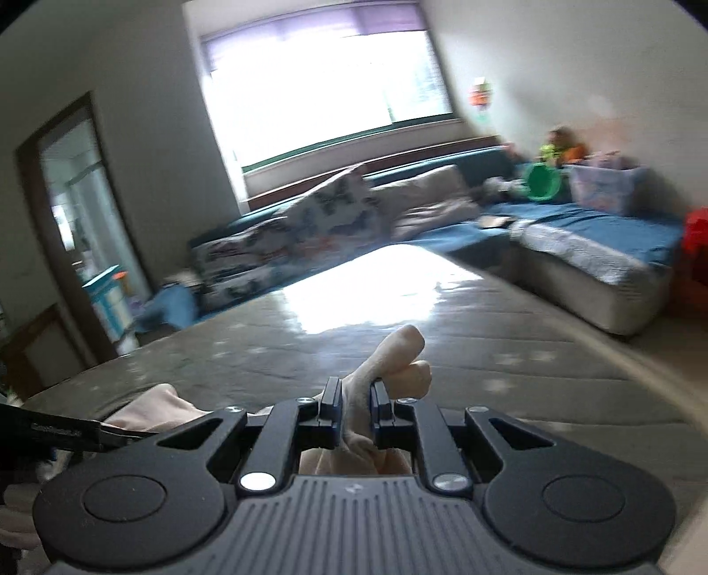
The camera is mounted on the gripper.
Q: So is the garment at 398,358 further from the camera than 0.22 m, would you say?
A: no
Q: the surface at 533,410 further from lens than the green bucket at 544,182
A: no
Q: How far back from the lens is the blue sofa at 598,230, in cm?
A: 113.2 cm
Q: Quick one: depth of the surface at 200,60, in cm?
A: 157.4 cm
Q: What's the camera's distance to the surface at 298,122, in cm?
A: 243.1 cm
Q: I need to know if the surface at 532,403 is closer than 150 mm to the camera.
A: no
